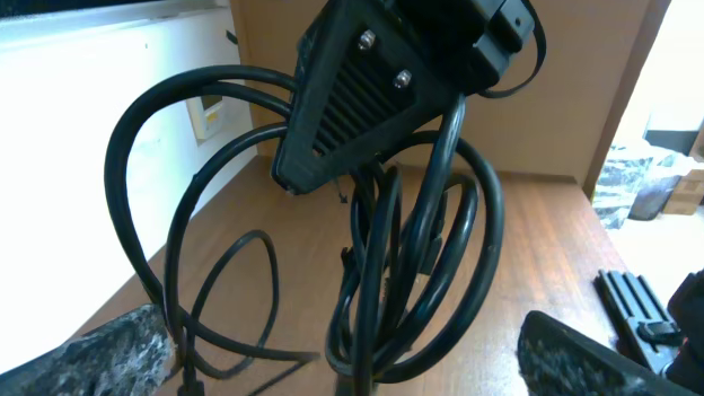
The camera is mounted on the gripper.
Operator: How much distance separates the camera from the spot at column 503, row 348, in cm? Leave out the unit.
Robot: 47.5
Operator: Give the depth of the spot at column 20, row 343 relative to the camera. Give it in cm. Leave out the unit.
Robot: 44.9
Operator: How far away from the viewer does the spot at column 64, row 107 sit, in cm? Leave out the unit.
Robot: 48.2
Operator: Report the depth value at the spot at column 288, row 36. Give it in cm. Leave out the unit.
Robot: 85.0
